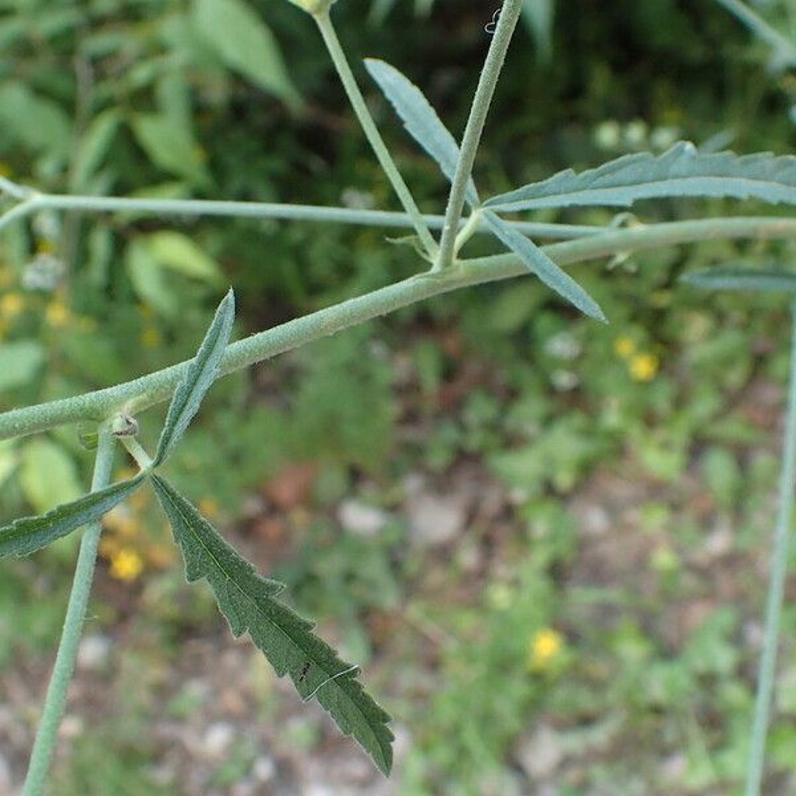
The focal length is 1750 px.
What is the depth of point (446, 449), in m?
0.792
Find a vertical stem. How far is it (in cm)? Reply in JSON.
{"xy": [68, 634], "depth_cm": 23.3}
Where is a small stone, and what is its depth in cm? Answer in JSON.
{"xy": [435, 519], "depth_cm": 78.4}
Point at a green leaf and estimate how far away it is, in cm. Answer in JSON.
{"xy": [275, 628], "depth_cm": 23.5}
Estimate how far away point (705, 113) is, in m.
0.775
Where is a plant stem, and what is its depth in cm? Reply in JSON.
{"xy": [372, 130], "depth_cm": 28.3}
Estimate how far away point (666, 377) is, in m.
0.763
